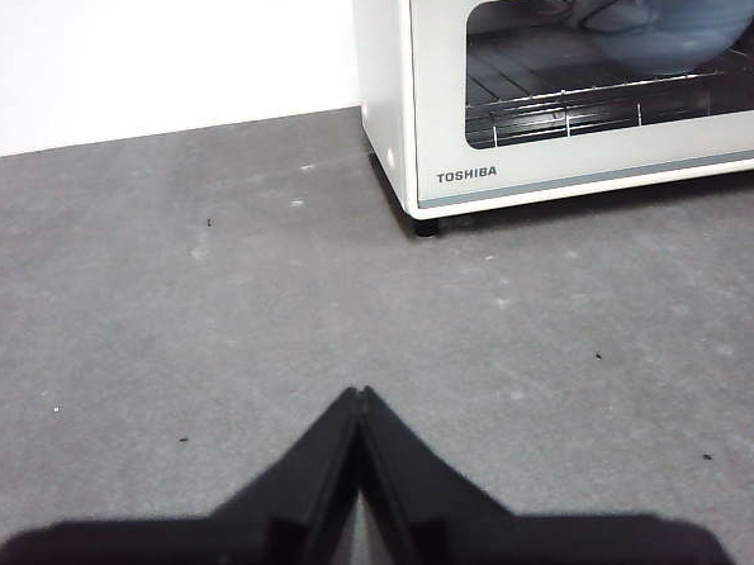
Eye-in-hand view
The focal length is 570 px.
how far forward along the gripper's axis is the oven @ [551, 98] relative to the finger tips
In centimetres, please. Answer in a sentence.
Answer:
To be level with the oven @ [551, 98], the gripper must still advance 28.9 centimetres.
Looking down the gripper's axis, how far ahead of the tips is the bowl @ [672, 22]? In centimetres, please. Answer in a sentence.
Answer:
In the pointing direction, the distance still to close between the jaws and the bowl @ [672, 22] is 29.3 centimetres.
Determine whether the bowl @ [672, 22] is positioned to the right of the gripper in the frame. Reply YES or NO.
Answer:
YES
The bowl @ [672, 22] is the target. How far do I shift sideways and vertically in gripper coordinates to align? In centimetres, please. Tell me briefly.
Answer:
You'd move 19.6 centimetres to the right and 10.2 centimetres up.
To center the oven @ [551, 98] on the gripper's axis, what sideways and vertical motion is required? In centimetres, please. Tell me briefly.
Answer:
It's 12.5 centimetres to the right and 5.6 centimetres up.
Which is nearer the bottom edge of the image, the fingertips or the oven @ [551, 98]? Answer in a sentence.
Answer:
The fingertips are closer to the bottom edge than the oven @ [551, 98].
